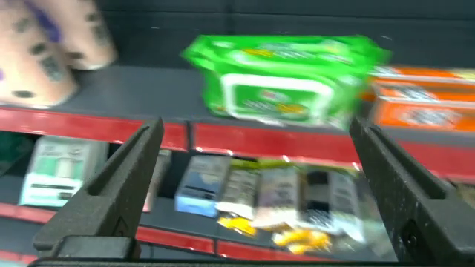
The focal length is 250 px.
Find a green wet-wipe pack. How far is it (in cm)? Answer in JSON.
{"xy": [286, 80], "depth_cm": 26.3}
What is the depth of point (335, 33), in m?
0.50
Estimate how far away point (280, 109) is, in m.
0.29
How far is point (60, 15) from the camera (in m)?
0.41
